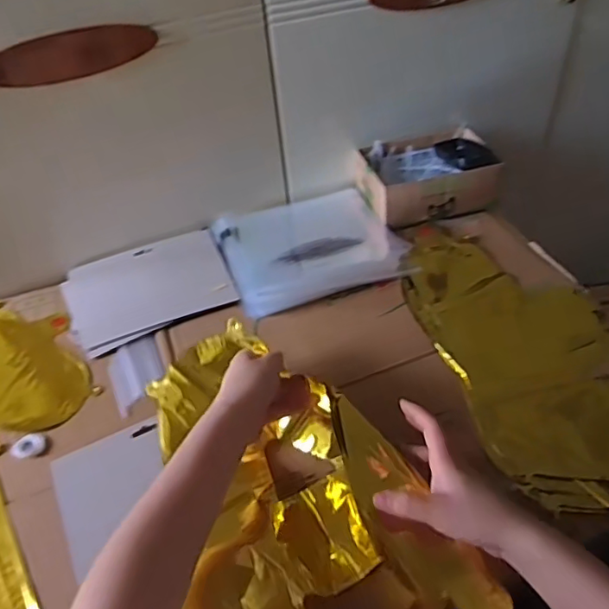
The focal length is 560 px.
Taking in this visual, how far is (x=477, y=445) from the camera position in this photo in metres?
0.57

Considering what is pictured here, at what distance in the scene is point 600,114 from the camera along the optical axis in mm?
1317

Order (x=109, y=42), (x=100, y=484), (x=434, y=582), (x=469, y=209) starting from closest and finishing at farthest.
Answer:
(x=434, y=582)
(x=100, y=484)
(x=109, y=42)
(x=469, y=209)

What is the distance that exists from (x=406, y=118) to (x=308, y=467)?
63.7 cm

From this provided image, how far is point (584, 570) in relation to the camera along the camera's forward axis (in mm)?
395

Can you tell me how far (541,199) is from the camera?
151.8 centimetres

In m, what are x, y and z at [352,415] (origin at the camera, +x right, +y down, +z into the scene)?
(0.046, 0.105, 0.528)

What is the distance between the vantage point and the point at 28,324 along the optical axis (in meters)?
0.76

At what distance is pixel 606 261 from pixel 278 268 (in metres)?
1.17

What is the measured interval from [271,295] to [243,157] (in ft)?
0.72

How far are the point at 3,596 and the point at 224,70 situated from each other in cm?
63.1

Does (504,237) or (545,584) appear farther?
(504,237)

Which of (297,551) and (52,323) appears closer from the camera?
(297,551)

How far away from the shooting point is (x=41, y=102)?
702 millimetres

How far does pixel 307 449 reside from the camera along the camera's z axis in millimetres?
580

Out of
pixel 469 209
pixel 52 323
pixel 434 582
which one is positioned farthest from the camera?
pixel 469 209

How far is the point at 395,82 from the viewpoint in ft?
3.03

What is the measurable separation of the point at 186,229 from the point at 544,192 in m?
1.07

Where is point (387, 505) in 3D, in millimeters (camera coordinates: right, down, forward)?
(64, 156, 427)

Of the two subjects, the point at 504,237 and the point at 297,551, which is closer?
the point at 297,551

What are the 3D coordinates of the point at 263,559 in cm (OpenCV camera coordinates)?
(-3.4, 21.7, 47.3)

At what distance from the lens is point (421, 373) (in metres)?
0.64

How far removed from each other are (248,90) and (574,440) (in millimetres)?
588
